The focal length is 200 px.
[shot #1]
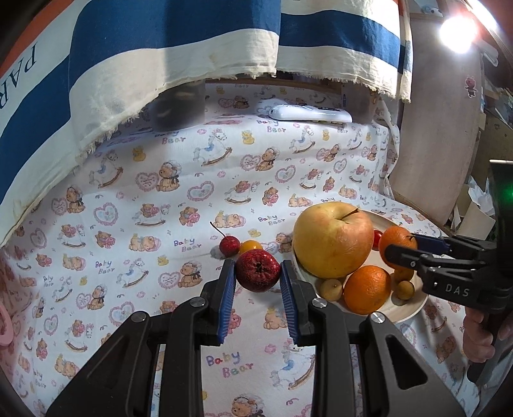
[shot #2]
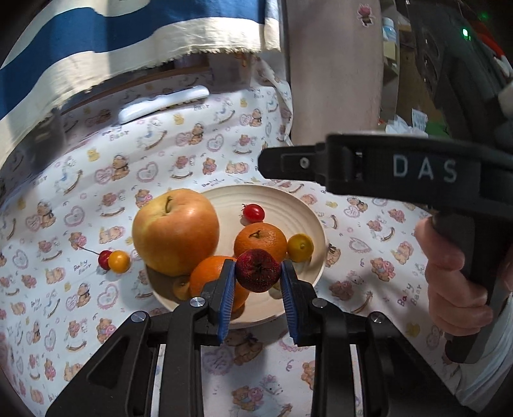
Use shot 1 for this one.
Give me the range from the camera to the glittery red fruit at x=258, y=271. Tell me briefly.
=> About 11.2 cm.
